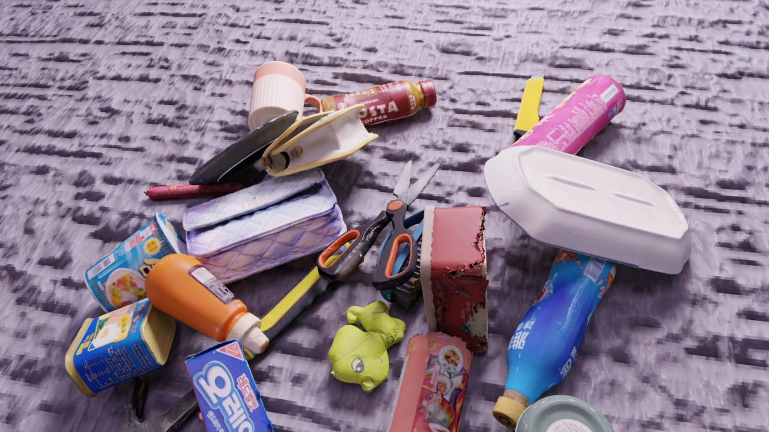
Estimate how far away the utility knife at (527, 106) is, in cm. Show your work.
Opposite edges: (535, 75), (518, 138)
True span parallel to the image plane ≈ 9.9 cm
Span in pixels = √((535 − 518)² + (138 − 75)²) = 65 px
Focal length ≈ 550 px
Depth = focal length × true span ÷ span in pixels = 550 × 9.9 ÷ 65 = 83.8 cm
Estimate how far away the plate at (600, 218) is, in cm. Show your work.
Opposite edges: (485, 180), (691, 235)
True span parallel to the image plane ≈ 24.4 cm
Span in pixels = √((691 − 485)² + (235 − 180)²) = 213 px
Depth = focal length × true span ÷ span in pixels = 550 × 24.4 ÷ 213 = 63.0 cm
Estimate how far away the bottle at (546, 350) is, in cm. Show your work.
Opposite edges: (593, 257), (508, 428)
True span parallel to the image plane ≈ 20.0 cm
Span in pixels = √((593 − 508)² + (428 − 257)²) = 191 px
Depth = focal length × true span ÷ span in pixels = 550 × 20.0 ÷ 191 = 57.6 cm
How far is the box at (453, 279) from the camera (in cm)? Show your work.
Opposite edges: (477, 206), (474, 353)
True span parallel to the image plane ≈ 15.0 cm
Span in pixels = √((477 − 474)² + (353 − 206)²) = 147 px
Depth = focal length × true span ÷ span in pixels = 550 × 15.0 ÷ 147 = 56.1 cm
